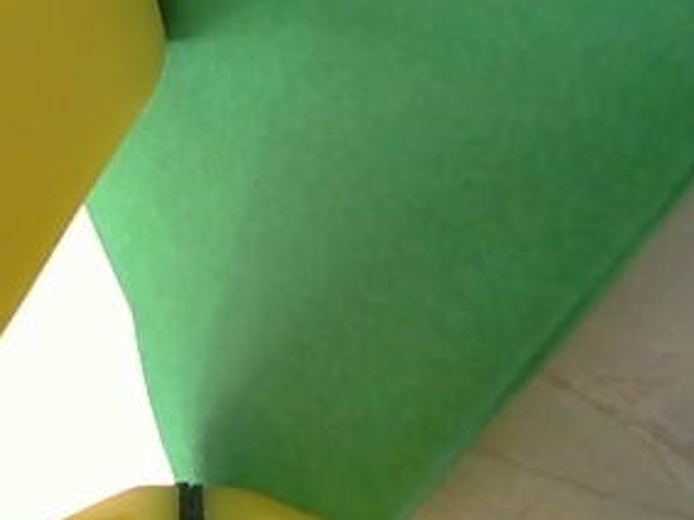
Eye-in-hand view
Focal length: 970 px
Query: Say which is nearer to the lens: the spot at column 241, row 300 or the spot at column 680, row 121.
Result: the spot at column 680, row 121
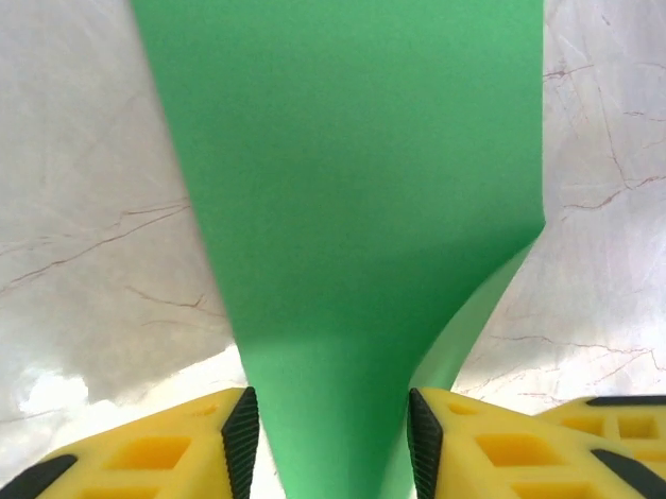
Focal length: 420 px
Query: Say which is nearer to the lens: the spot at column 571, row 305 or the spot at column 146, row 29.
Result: the spot at column 146, row 29
